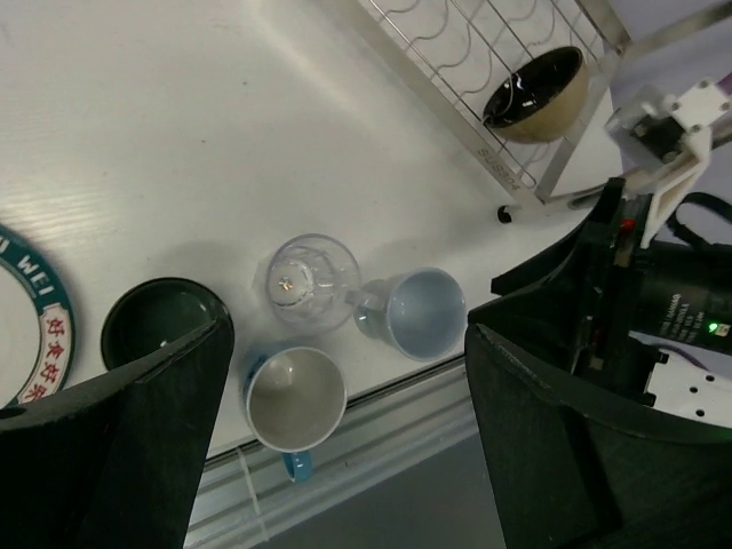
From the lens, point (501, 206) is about 57.1 cm away.
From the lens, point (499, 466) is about 11.3 cm away.
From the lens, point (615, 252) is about 23.0 cm away.
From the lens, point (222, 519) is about 41.7 cm away.
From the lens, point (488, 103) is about 50.6 cm away.
